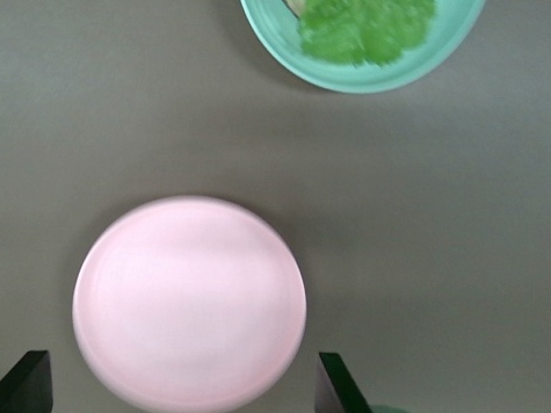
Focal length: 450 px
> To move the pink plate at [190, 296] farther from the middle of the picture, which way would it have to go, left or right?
left
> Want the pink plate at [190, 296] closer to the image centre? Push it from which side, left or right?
left
